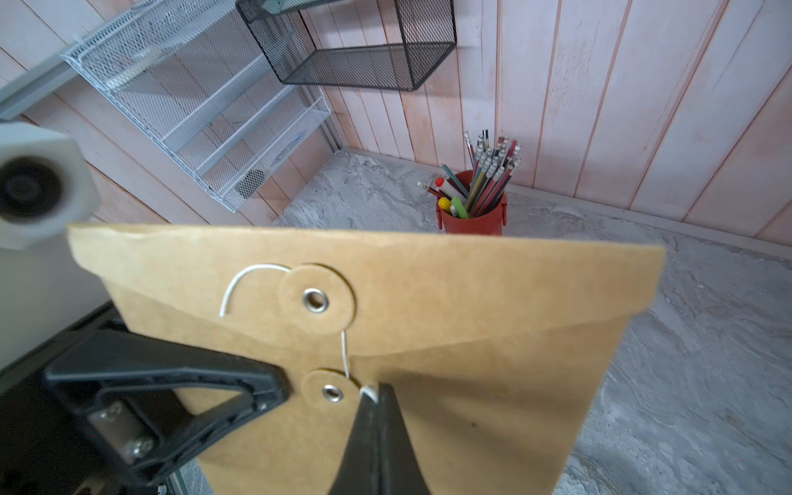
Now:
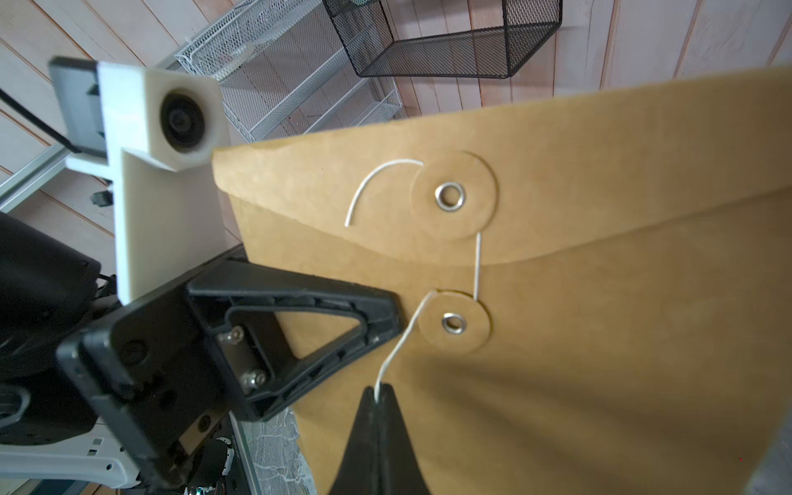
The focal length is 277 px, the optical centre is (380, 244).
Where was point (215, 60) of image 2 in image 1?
[112, 63]
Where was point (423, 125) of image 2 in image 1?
moved
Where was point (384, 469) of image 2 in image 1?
on the gripper
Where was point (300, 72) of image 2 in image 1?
[219, 77]
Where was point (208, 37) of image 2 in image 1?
[104, 38]
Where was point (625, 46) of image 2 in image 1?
[510, 65]
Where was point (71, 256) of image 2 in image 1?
moved
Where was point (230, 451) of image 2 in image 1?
[161, 485]
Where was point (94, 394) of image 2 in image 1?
moved
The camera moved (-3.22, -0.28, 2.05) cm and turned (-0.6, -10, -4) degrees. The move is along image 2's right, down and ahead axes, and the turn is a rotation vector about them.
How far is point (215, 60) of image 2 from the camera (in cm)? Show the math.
Match in image 1: (112, 63)
Lens distortion: small, but non-square pixels can throw off triangulation
Depth by eye ≈ 45.2 cm
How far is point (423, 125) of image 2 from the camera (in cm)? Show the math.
Match in image 1: it moved, so can't triangulate
Depth by eye ≈ 7.2 cm
